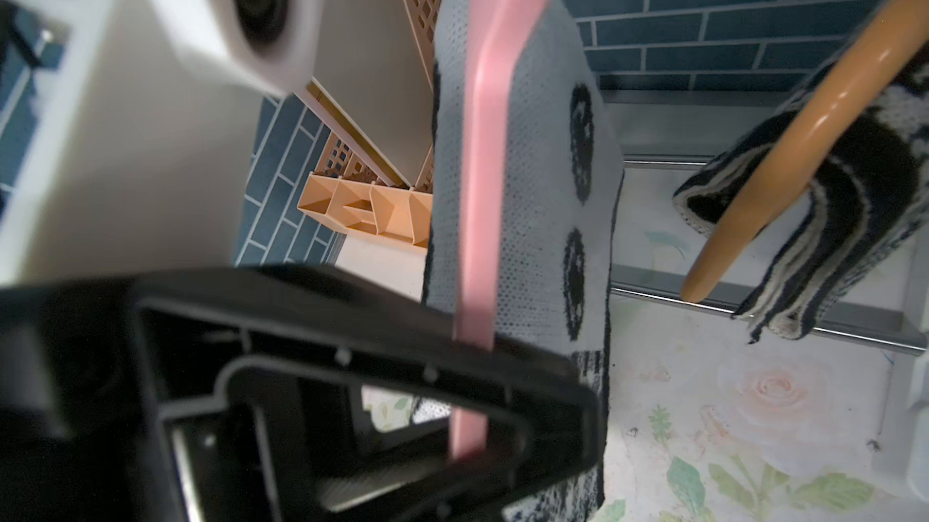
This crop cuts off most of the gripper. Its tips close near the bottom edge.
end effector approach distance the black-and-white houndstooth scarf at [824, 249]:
8.4 cm
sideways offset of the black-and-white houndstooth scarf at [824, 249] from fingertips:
right by 16.6 cm
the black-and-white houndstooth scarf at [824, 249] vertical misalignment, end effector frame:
up by 4.2 cm
